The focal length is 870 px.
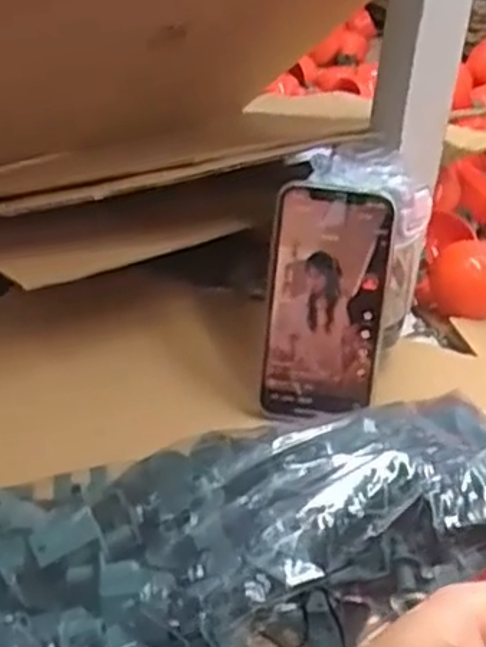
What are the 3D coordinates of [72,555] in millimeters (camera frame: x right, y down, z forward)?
(-72, 100, 386)

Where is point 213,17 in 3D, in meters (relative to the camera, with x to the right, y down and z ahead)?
(-0.020, -0.218, 0.618)

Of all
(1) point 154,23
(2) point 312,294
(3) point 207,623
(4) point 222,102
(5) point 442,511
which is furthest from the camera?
(4) point 222,102

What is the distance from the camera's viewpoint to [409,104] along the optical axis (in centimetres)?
57.1

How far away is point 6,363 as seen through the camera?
61.6cm

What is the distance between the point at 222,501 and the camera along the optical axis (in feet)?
1.30

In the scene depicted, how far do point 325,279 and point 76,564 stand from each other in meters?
0.23

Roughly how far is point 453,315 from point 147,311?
0.24 metres

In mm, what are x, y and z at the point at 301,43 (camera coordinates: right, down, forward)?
(53, -253, 776)

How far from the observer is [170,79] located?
714mm

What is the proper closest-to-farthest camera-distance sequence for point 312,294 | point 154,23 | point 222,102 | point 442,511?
point 442,511 < point 312,294 < point 154,23 < point 222,102

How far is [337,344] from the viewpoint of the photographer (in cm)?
53.3

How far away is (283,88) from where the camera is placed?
1082 millimetres

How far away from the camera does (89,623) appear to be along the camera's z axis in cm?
36.1

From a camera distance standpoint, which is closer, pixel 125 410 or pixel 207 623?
pixel 207 623

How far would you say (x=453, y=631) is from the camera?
0.24 metres

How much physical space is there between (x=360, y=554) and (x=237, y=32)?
43.8 cm

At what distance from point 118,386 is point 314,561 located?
0.29 m

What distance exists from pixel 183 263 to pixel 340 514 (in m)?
0.31

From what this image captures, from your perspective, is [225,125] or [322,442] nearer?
[322,442]

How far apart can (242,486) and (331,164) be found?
0.802 feet

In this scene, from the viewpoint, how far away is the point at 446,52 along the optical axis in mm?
561
